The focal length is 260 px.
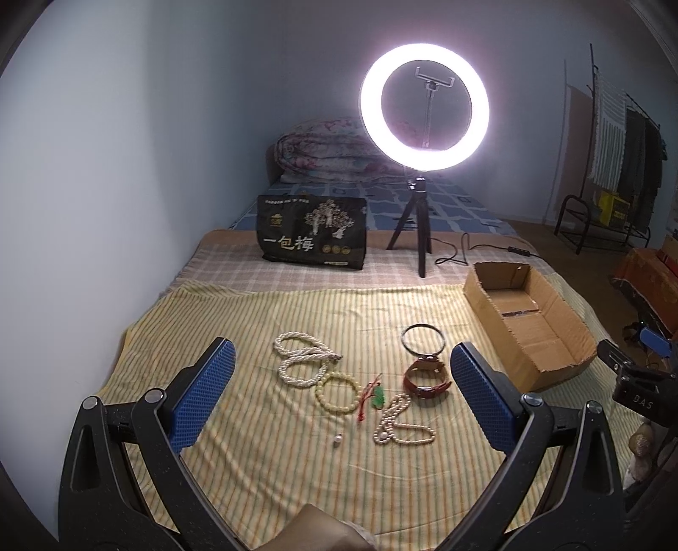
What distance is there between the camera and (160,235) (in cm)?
45.5

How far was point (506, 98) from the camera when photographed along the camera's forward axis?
1.328 meters

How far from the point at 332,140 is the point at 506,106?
142.1 cm

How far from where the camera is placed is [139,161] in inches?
13.94

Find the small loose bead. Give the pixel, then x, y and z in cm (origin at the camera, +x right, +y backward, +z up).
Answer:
(338, 441), at (-0.1, -24.6, -19.5)

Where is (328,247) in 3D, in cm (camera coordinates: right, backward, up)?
(-2.4, -53.6, 4.0)

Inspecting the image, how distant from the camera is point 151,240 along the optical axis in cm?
42.6

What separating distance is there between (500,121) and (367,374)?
6.600 ft

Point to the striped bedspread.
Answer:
[263,479]

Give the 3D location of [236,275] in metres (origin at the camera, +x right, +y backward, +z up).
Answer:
(-0.218, -0.523, -0.017)

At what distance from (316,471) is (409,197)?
3.416ft

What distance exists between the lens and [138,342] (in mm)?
333

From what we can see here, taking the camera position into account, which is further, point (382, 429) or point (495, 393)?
point (382, 429)

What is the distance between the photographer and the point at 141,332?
1.149 ft

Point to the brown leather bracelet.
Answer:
(426, 378)

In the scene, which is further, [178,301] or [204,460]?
[178,301]

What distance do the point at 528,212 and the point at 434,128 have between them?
6.519 ft

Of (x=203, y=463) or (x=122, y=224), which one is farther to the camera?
(x=122, y=224)

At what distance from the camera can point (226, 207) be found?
774mm

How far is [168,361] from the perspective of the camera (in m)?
0.317
